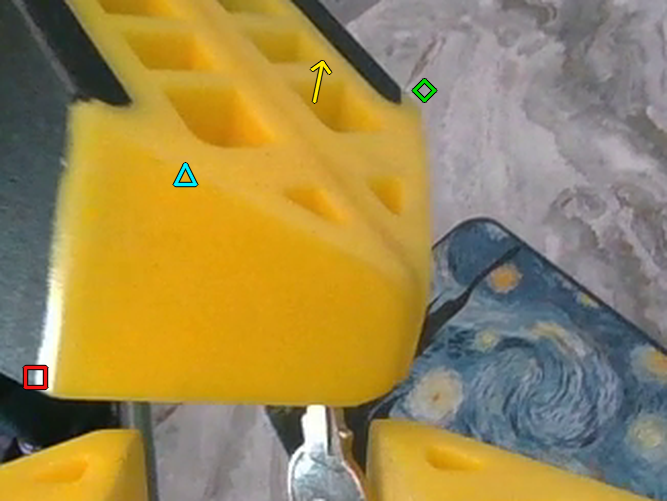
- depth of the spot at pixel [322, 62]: 106mm
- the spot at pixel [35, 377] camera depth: 85mm
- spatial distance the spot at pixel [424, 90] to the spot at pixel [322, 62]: 465mm
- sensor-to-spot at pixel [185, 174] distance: 75mm
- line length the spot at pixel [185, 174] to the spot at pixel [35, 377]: 29mm
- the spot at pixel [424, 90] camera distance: 559mm
